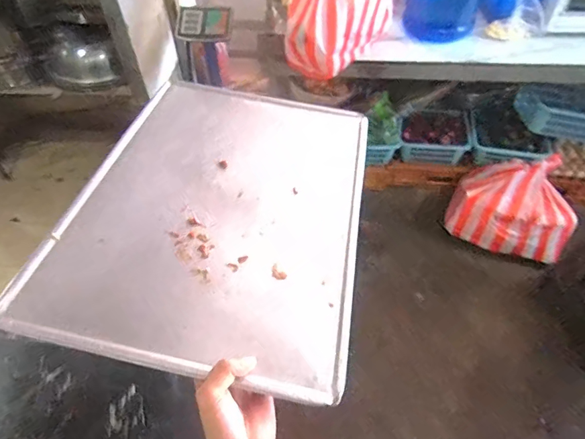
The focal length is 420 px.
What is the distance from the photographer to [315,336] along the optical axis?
1.359 ft

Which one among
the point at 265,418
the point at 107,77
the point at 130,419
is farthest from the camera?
the point at 107,77

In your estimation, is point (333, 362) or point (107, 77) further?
point (107, 77)

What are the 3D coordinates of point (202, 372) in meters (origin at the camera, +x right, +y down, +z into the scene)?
(-0.082, 0.139, 0.379)

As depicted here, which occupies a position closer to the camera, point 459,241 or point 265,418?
point 265,418

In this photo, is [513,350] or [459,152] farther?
[459,152]

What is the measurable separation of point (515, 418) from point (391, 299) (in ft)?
1.761

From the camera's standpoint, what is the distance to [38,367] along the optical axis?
0.527 m

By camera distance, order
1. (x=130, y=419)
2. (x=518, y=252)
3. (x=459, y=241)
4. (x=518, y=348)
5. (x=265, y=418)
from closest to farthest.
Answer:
(x=265, y=418), (x=130, y=419), (x=518, y=348), (x=518, y=252), (x=459, y=241)

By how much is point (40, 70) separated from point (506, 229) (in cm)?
222.6

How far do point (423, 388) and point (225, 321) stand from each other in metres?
1.259

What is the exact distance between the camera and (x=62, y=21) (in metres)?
1.882

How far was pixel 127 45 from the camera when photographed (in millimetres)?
1632

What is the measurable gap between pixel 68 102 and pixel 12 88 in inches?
10.05

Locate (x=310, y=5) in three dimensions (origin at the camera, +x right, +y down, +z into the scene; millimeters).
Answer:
(51, -635, 1250)

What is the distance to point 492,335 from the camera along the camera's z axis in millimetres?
1527

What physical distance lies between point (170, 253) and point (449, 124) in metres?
1.937

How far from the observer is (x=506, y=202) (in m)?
1.659

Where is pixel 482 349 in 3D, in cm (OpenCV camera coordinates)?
(66.7, 45.9, 150.9)

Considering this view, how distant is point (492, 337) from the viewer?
1523 millimetres

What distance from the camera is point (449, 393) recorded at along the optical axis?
1454 mm

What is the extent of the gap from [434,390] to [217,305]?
1.275m

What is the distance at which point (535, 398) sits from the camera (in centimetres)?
142.7
